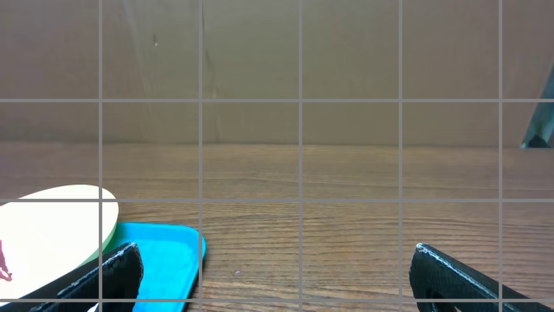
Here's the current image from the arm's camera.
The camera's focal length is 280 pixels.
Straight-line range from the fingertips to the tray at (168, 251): 29 centimetres.
